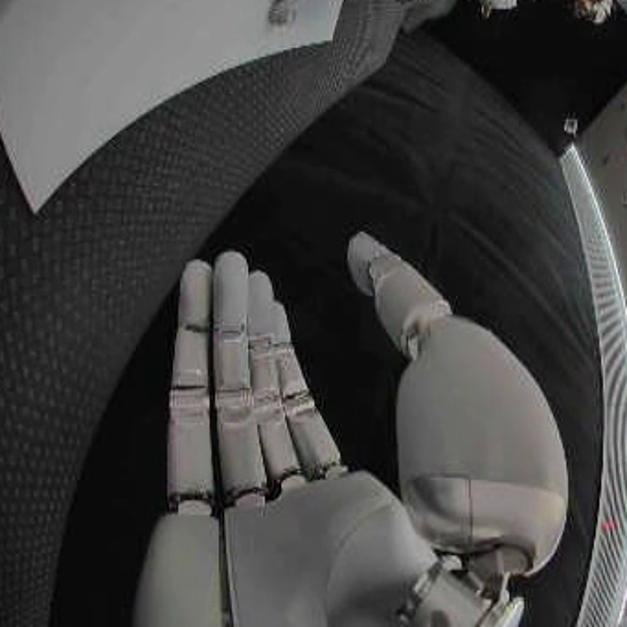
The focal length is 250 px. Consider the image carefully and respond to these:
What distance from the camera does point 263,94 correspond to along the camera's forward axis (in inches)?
9.56

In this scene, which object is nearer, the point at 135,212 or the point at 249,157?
the point at 135,212

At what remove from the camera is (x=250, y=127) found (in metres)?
0.258

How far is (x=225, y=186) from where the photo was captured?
10.90 inches

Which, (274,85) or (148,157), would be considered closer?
(148,157)

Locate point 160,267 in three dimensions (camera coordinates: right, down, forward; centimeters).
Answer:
(-15.8, -3.9, 23.1)

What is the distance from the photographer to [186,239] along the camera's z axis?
0.255 m

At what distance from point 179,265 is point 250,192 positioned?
0.431ft

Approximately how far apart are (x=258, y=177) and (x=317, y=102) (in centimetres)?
15.6

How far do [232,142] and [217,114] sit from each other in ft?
0.145

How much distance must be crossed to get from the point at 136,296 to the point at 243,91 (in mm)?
190

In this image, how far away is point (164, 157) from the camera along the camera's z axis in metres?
0.171

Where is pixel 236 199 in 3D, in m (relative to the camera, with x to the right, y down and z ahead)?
(-0.105, -0.122, 0.315)

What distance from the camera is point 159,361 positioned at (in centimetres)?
25.4

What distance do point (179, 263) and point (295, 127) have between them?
0.242 meters

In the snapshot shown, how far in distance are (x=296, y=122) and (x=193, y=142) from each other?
21.3cm

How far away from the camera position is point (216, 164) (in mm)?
239

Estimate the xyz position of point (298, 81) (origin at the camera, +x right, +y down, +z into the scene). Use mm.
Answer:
(-28, -252, 286)

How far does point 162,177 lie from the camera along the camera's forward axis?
0.590 feet

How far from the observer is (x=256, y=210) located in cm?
32.6

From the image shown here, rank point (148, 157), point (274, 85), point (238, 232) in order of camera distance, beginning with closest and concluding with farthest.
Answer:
point (148, 157)
point (274, 85)
point (238, 232)

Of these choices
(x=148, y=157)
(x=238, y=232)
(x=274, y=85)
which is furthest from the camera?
(x=238, y=232)
